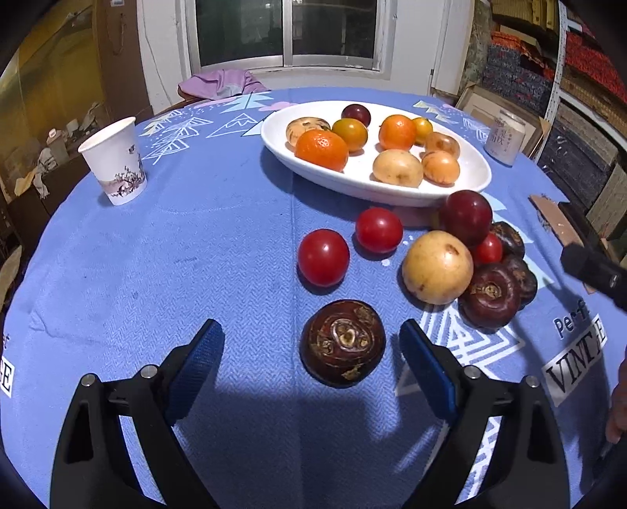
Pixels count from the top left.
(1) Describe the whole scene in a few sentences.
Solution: A table covered with a blue cloth printed with white designs holds a white plate of round orange, tan and dark red produce, with more red, tan and dark brown pieces lying on the cloth. A paper cup stands to the left and a small can sits to the right of the plate. Black gripper fingers reach in from the bottom, and a window and cluttered shelves are visible behind the table.
(2) dist the yellow-tan round fruit at x=436, y=267 to the dark red plum at x=465, y=216 in centimetres? Just the number.
Solution: 4.2
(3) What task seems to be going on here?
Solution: The gripper seems to be about to pick up the dark brown round item lying on the cloth between its fingers.
(4) Which is closest to the camera between the paper cup at x=114, y=166 and the dark red plum at x=465, y=216?
Solution: dark red plum
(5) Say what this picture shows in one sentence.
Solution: A black two-fingered gripper reaches over a blue-covered table with assorted round produce, some on a white plate and some loose on the cloth.
